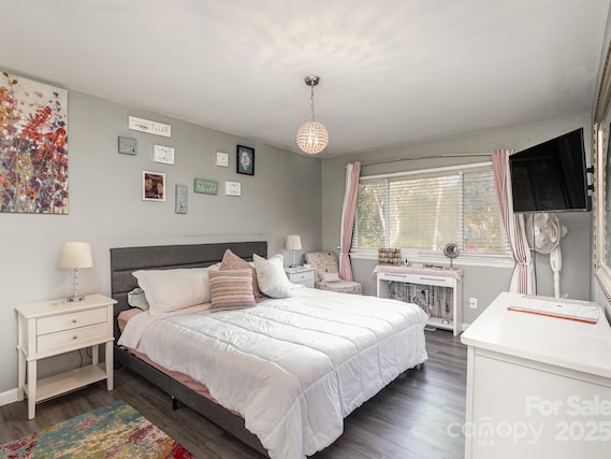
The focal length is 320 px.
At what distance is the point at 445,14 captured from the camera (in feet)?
6.18

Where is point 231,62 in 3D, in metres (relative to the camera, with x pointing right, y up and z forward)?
(-0.57, 1.26, 2.38)

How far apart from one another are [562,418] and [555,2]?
2.09m

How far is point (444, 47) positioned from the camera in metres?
2.23

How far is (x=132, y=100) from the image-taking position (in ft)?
10.00

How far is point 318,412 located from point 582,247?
140 inches

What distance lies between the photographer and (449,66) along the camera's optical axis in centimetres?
248

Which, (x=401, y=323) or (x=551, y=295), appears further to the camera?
(x=551, y=295)

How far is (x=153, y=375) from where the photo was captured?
8.18ft

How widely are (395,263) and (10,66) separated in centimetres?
468

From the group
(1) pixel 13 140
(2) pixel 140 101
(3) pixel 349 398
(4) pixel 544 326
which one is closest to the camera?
(4) pixel 544 326

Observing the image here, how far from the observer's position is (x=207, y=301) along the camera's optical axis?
3077 millimetres

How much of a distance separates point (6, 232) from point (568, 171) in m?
4.32

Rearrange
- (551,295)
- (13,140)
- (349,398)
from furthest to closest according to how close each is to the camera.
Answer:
(551,295), (13,140), (349,398)

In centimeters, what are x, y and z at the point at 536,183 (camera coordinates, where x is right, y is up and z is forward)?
(201, 40, 285)

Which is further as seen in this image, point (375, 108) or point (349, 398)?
point (375, 108)

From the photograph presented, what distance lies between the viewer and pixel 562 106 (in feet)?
11.1

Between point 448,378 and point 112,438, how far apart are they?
2687 mm

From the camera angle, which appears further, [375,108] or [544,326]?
[375,108]

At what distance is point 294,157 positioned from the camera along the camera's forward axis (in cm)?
516

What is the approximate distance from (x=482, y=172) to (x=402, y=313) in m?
2.45

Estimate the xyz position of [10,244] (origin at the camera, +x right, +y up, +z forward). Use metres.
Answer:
(-2.34, -0.12, 2.42)

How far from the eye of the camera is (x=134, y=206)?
3.19m
